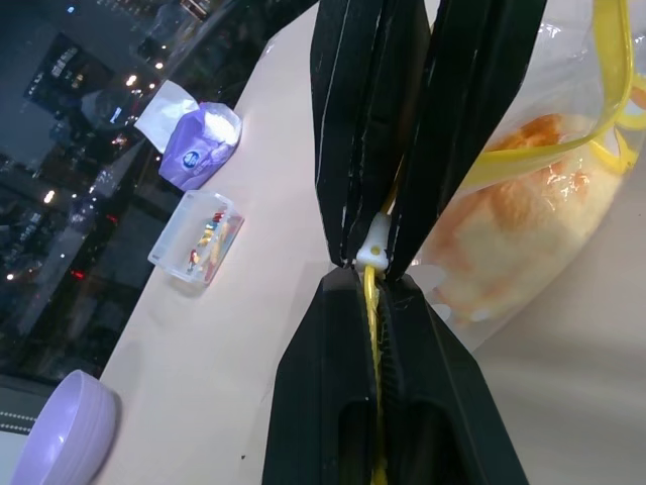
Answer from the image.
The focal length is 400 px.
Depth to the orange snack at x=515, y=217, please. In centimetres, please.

About 14.4 cm.

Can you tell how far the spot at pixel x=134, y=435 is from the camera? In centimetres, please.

About 36.3 cm.

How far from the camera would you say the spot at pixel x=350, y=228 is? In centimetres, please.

About 8.0 cm.

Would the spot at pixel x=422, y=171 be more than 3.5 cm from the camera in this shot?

Yep.

